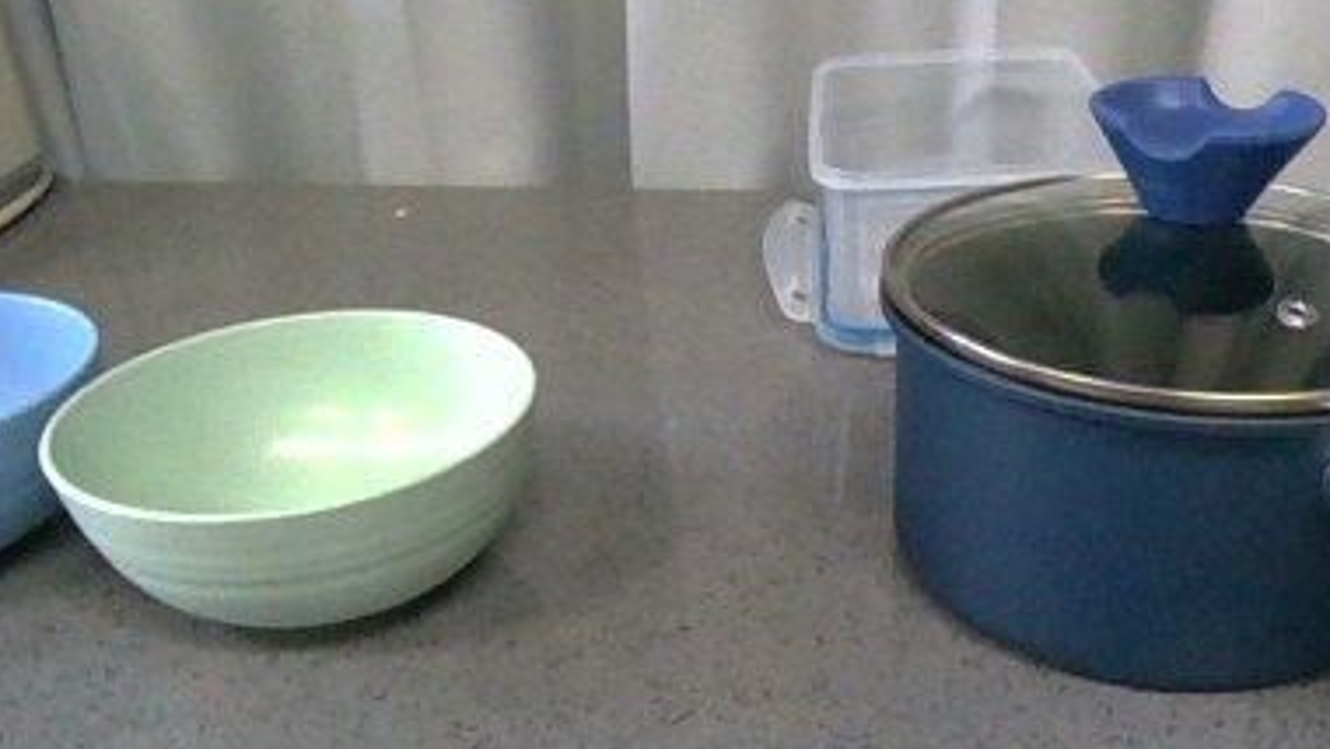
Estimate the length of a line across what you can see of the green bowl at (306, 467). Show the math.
Physical size ≈ 12.8 cm
Opposite edges: (43, 469), (526, 469)
Apparent size = 526 - 43 = 483 px
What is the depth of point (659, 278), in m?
0.643
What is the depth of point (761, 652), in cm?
39.0
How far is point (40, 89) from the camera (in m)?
0.754
